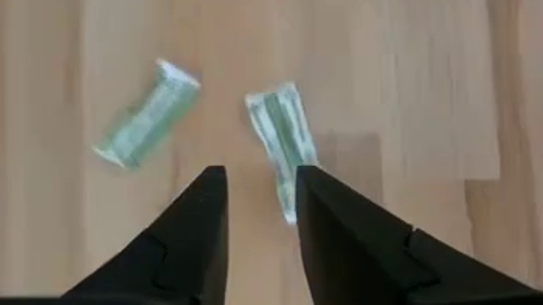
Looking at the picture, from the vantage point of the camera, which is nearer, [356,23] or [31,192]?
[356,23]

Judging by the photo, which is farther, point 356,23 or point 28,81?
point 28,81

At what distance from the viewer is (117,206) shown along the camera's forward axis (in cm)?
23.1

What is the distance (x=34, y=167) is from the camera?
0.24 meters

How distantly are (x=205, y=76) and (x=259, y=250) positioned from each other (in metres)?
0.08

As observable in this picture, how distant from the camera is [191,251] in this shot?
2.74 inches

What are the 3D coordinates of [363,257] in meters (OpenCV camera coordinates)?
(0.012, 0.014, 0.072)

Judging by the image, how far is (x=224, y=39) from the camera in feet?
0.73

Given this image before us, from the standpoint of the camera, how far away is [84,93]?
0.23 m

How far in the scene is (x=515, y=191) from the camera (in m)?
0.20

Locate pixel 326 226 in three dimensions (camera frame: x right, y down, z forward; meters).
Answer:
(0.009, 0.012, 0.087)

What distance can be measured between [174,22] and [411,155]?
11.8 centimetres

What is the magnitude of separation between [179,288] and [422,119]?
166 mm

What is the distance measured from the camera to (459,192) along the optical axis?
0.674 feet

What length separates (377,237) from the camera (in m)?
0.07

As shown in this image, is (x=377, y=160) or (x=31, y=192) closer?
(x=377, y=160)

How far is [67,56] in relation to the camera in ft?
0.77

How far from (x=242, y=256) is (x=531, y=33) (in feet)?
0.48

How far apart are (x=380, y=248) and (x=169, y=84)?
0.17 m

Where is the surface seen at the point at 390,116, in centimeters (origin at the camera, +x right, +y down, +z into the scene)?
(4.7, -1.5, 21.0)

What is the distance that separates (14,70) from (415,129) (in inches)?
7.49
